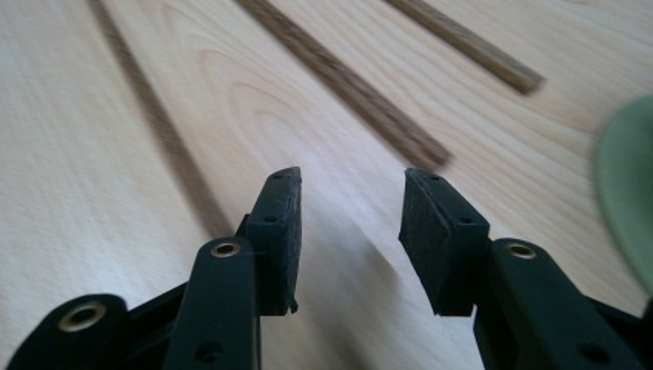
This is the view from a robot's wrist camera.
1. checking depth order, the surface at 630,17 or the surface at 31,236 nearer the camera?
The nearer one is the surface at 31,236.
2. For this image, is the camera closer to the surface at 472,287 or not, when compared with the surface at 626,262? Reply YES or NO.
YES
3. Tell me how far it is between the surface at 353,62 and the surface at 472,287.
The distance is about 13.2 cm.
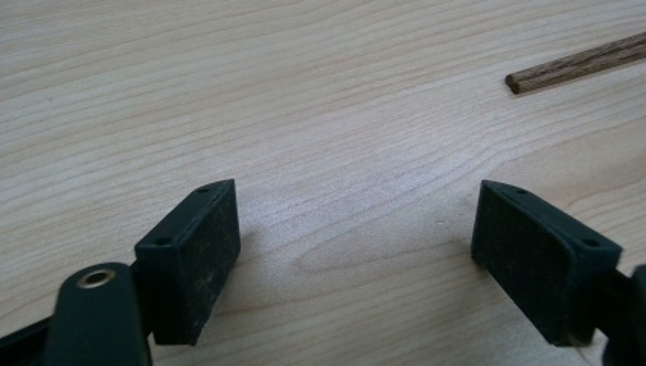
4. checking depth order, the surface at 454,342 or the surface at 264,20 nearer the camera?
The nearer one is the surface at 454,342.
5. For this image, is the camera closer to the surface at 470,131 or not, when compared with the surface at 203,227? Reply YES or NO.
NO
6. Tell me how far it is between the surface at 264,20 and the surface at 470,131.
The distance is about 10.6 cm.
